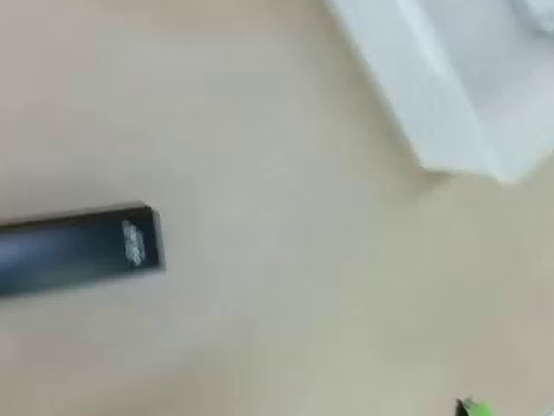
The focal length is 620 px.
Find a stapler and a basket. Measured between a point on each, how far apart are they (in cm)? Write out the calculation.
Stapler: pixel (34, 255), depth ~ 24.1 cm
Basket: pixel (403, 82), depth ~ 31.2 cm
Difference across the image ~ 19.3 cm
Depth difference = 31.2 - 24.1 = 7.1 cm
Total distance = sqrt(difference across the image**2 + depth difference**2) = sqrt(19.3**2 + 7.1**2) = 20.6 cm
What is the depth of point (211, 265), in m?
0.32
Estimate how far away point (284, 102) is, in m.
0.33
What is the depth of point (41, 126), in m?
0.29
